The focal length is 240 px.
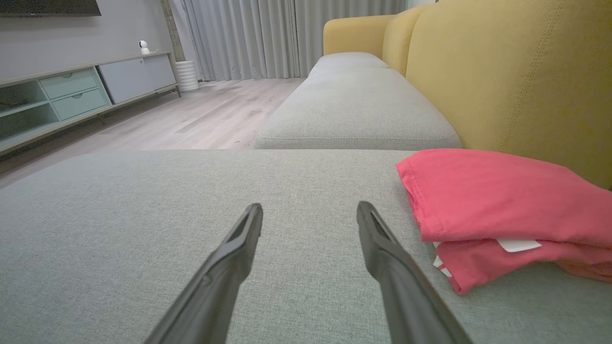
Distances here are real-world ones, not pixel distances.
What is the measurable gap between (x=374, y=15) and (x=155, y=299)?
146.87 inches

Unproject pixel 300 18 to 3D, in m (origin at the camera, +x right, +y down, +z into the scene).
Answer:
(-0.072, -2.301, 3.089)

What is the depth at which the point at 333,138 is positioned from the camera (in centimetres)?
59.3

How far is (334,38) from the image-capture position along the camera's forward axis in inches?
98.76

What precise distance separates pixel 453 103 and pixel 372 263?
797 millimetres

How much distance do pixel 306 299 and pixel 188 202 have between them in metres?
0.21

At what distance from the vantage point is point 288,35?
321.4 cm

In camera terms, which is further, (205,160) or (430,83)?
(430,83)

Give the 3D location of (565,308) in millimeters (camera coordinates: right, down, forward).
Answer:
(203, 92, 172)

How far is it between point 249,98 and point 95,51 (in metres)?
1.43

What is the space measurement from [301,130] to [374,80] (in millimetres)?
587

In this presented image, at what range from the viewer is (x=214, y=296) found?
6.4 cm

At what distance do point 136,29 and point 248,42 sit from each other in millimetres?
1408

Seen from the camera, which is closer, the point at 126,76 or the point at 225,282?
the point at 225,282

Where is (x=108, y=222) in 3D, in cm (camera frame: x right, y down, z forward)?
(-24.5, 4.0, 28.6)

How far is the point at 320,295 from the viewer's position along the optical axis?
0.635 ft

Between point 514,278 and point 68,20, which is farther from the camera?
point 68,20

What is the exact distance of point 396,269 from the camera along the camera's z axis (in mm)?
72

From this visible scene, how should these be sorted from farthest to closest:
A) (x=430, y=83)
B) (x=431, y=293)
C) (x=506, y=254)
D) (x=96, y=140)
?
1. (x=96, y=140)
2. (x=430, y=83)
3. (x=506, y=254)
4. (x=431, y=293)

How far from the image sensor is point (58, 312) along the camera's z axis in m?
0.20

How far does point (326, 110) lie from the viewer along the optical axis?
26.86 inches

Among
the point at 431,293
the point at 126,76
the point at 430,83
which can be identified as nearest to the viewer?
the point at 431,293

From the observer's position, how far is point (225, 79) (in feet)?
12.14
